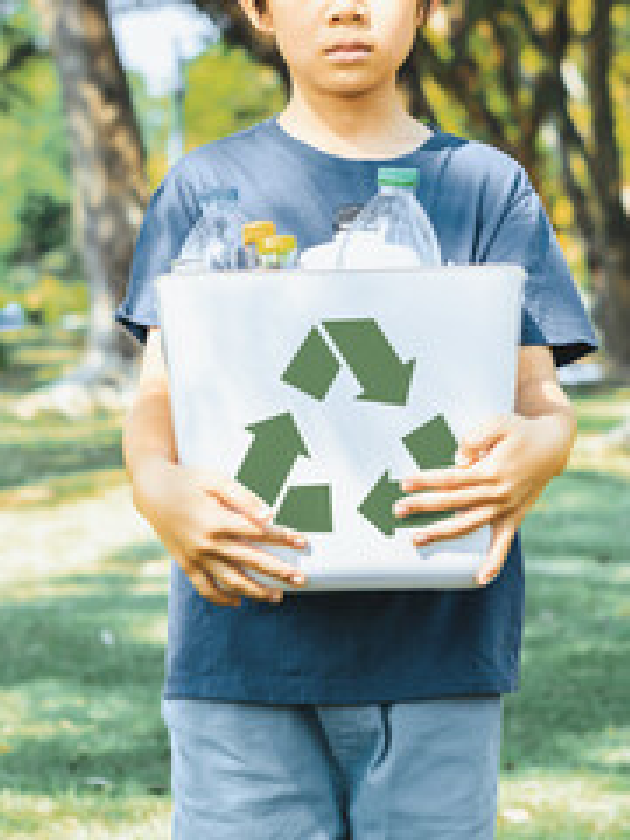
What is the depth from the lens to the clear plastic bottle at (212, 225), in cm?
202.9
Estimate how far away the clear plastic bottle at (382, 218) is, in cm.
193.5
